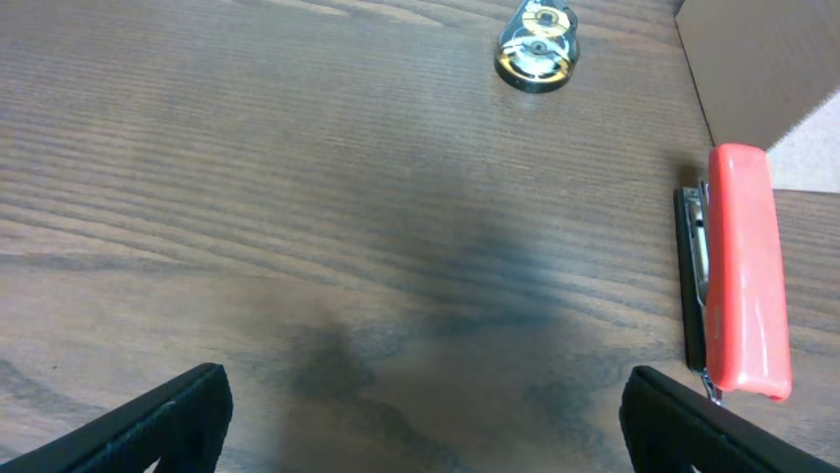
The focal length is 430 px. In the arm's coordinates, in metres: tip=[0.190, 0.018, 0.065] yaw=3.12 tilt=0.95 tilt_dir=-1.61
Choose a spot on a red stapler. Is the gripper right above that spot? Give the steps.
Red stapler: at (727, 225)
Going straight down, the gripper lands at: (415, 420)
Offset right in the picture ≈ 0.120 m
Offset up in the picture ≈ 0.068 m
Picture right, in the arm's axes = (cos(yaw), sin(yaw)) = (cos(3.12), sin(3.12)) = (-1.000, 0.022)
Picture up, in the arm's axes = (-sin(yaw), cos(yaw)) = (-0.022, -1.000)
Move = offset right × picture right + offset up × picture up = 0.120 × (-1.000, 0.022) + 0.068 × (-0.022, -1.000) = (-0.121, -0.065) m
Target = tip + move = (0.190, 0.018) + (-0.121, -0.065) = (0.069, -0.047) m
Length of the move = √((-0.121)² + (-0.065)²) = 0.137 m
Lined up (within 0.02 m)? 0.137 ≥ 0.02, so no
